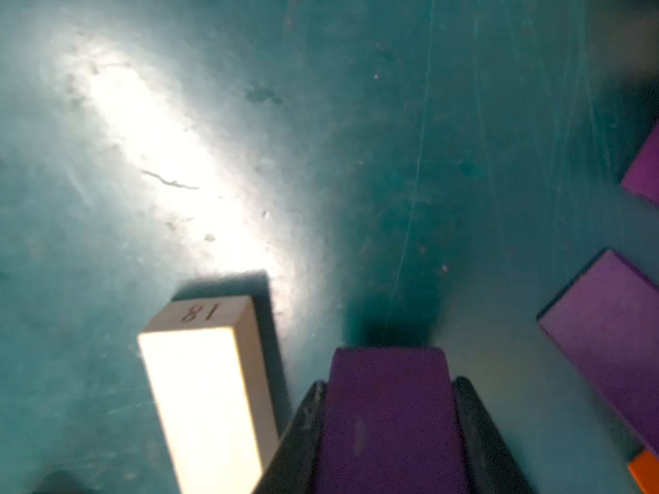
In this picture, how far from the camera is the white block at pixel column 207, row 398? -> roughly 0.108 m
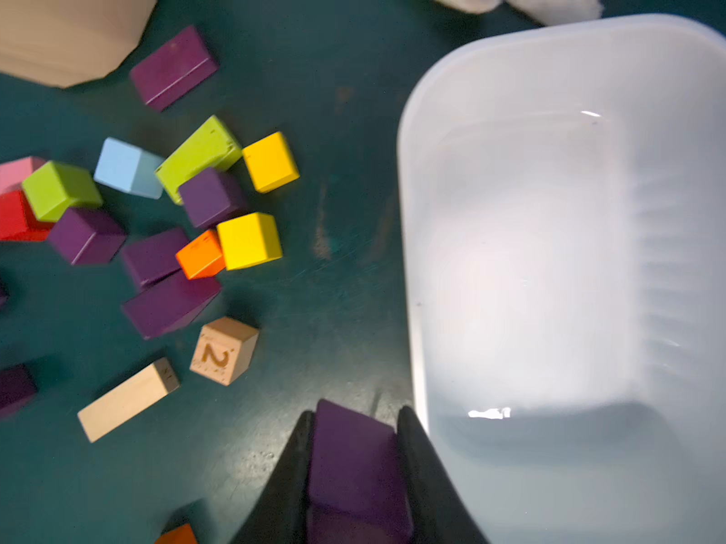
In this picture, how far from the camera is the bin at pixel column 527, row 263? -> roughly 0.211 m
